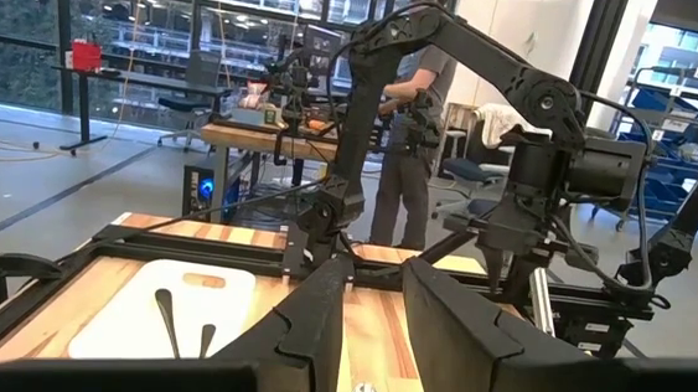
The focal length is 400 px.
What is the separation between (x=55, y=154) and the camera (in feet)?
12.047

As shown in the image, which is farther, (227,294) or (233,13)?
(233,13)

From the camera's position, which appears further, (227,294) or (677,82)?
(677,82)

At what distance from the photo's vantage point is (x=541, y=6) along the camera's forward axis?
4.286m

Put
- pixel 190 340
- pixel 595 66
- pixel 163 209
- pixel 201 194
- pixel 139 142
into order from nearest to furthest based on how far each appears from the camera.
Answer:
pixel 190 340 < pixel 595 66 < pixel 201 194 < pixel 163 209 < pixel 139 142

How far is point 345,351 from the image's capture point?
527mm

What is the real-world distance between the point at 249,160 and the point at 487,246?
244.2 centimetres

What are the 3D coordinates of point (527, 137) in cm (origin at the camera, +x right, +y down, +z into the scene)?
(21.6, -7.1, 49.2)

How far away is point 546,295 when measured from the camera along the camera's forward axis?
0.664 meters

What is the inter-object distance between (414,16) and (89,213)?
2841 millimetres

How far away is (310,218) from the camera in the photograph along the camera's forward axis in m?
0.662

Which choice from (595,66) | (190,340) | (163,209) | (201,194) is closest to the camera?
(190,340)

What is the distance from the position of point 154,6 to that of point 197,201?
2605 millimetres

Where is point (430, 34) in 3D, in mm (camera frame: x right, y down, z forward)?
(107, -212, 533)

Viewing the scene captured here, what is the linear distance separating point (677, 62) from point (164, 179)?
5.171 meters

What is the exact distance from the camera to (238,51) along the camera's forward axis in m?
4.054

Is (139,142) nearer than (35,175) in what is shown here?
No

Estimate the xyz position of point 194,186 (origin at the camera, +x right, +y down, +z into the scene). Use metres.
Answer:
(-0.973, -0.057, 2.502)

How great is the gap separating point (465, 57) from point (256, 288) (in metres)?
0.455

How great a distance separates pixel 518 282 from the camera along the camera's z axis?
0.712 meters

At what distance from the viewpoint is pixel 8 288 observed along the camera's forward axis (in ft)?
1.764

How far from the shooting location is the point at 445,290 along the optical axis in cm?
8.4

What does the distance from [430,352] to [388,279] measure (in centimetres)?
63.6
